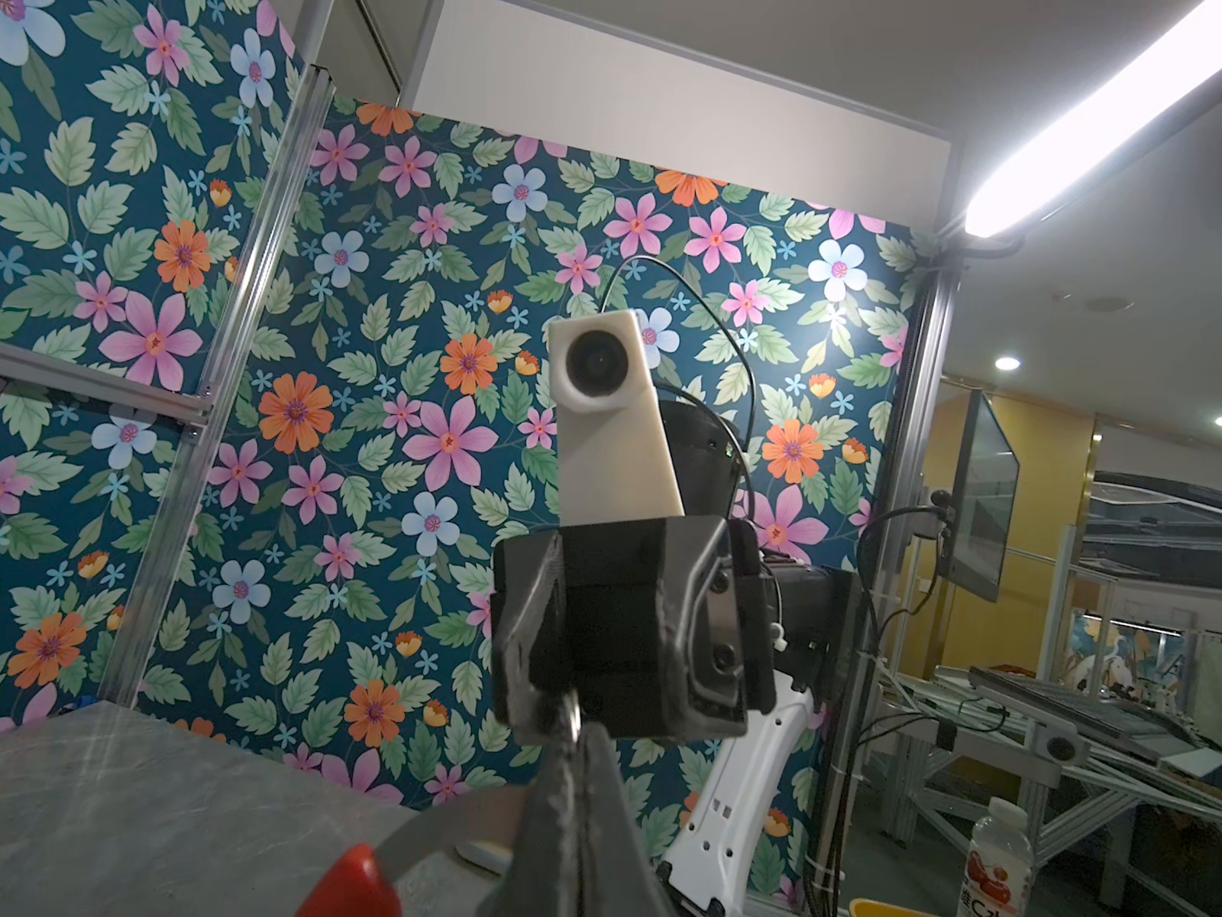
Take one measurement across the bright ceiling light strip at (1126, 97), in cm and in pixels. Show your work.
True size ≈ 4.9 cm
Endpoints: (1112, 78), (1146, 124)
Size in pixels = √((1146 − 1112)² + (124 − 78)²) = 57 px
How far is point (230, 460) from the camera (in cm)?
79.2
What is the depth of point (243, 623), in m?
0.769
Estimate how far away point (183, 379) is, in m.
0.744
